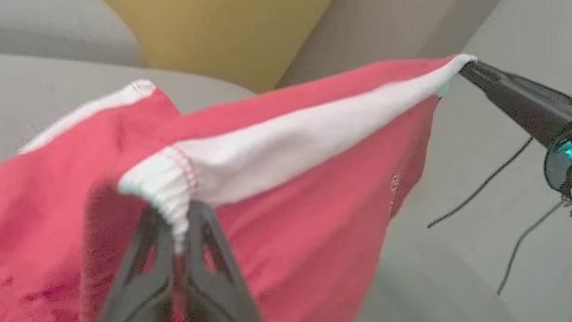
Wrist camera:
Q1. Find which of the spot at pixel (95,67) and the spot at pixel (495,184) lies farther from the camera. Use a full sentence.
A1. In terms of distance to the camera, between the spot at pixel (95,67) and the spot at pixel (495,184) the larger belongs to the spot at pixel (495,184).

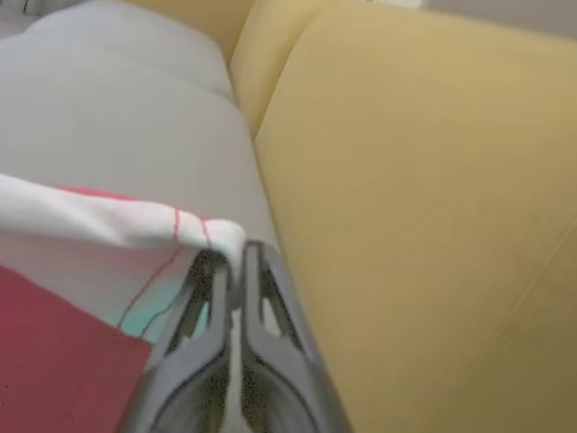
Q2. Find which of the spot at pixel (351,302) and the spot at pixel (380,44) lies farther from the camera. Use a full sentence.
A2. In terms of distance to the camera, between the spot at pixel (351,302) and the spot at pixel (380,44) the larger belongs to the spot at pixel (380,44).

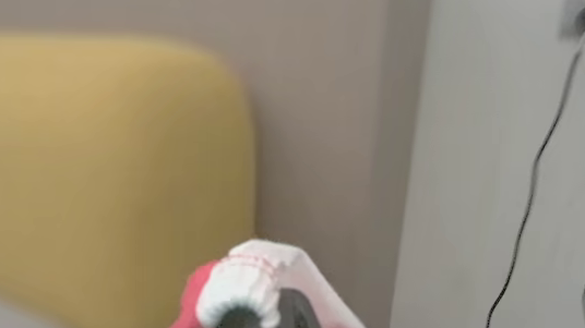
Q3. Find which of the spot at pixel (99,41) and the spot at pixel (443,61) lies farther from the camera. Use a full sentence.
A3. In terms of distance to the camera, between the spot at pixel (99,41) and the spot at pixel (443,61) the larger belongs to the spot at pixel (443,61).

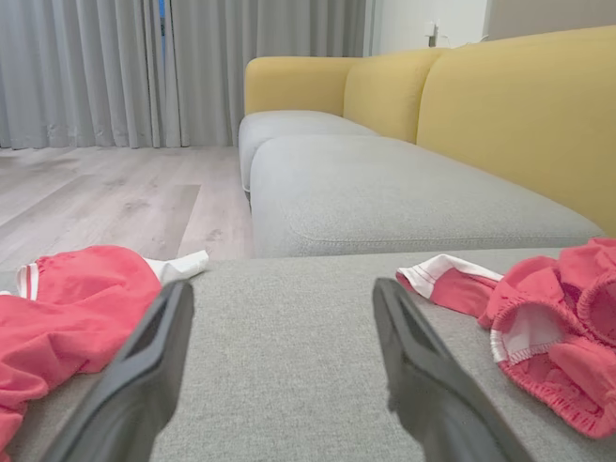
Q4. Find which of the spot at pixel (223,212) and the spot at pixel (438,171) lies farther from the camera. Use a full sentence.
A4. In terms of distance to the camera, between the spot at pixel (223,212) and the spot at pixel (438,171) the larger belongs to the spot at pixel (223,212).

